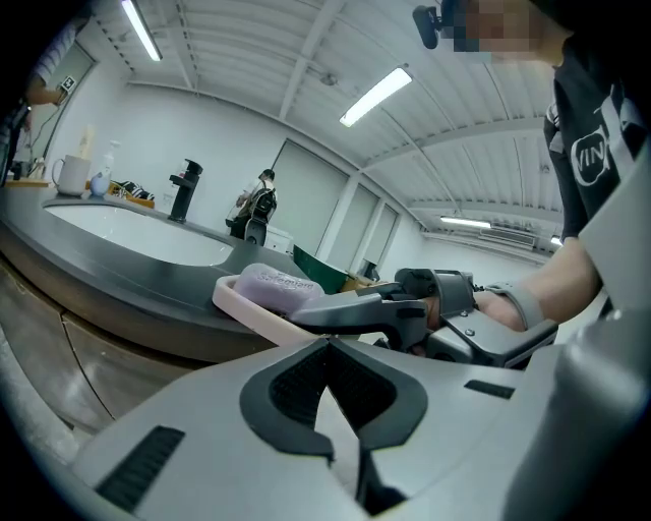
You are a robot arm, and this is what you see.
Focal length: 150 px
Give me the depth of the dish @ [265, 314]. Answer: 0.3 ft
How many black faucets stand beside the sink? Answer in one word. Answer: One
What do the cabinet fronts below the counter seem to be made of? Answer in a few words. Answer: Metal, perhaps stainless steel
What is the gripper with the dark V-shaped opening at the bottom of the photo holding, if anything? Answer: It doesn't appear to be holding anything.
